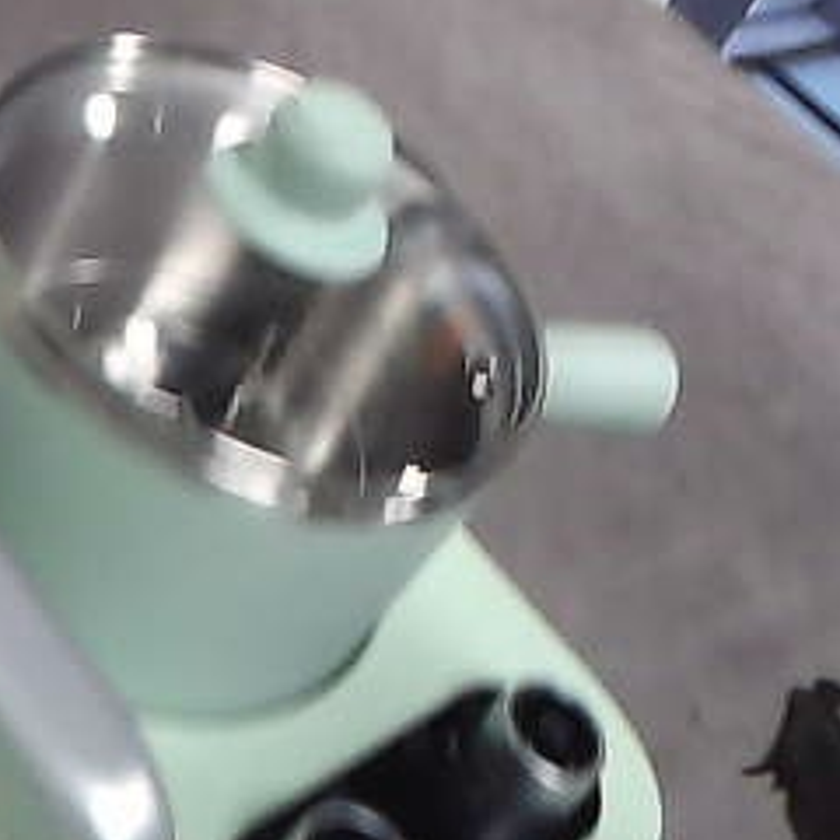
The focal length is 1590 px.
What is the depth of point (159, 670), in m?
0.38
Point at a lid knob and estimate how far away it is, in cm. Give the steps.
Pixel: (299, 190)
Edges: (269, 122), (380, 257)
Span in pixels = √((380 - 269)² + (257 - 122)²) = 175 px
Actual span ≈ 4.2 cm
Distance from the camera = focal length · actual span / span in pixels = 1590 · 4.2 / 175 = 38.2 cm
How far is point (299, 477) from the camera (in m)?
0.34
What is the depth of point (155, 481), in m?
0.34
